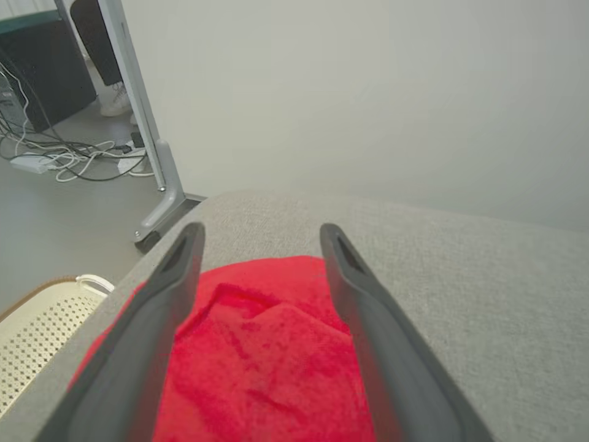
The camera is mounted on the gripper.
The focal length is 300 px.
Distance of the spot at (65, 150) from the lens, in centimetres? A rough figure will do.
123 cm

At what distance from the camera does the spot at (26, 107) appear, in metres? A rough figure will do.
1.30 m

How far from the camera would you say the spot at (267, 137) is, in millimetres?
641 mm

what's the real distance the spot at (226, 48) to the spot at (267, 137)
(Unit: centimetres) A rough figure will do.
19 cm

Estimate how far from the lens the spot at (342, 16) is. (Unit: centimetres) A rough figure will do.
46 cm

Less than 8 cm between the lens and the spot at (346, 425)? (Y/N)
N

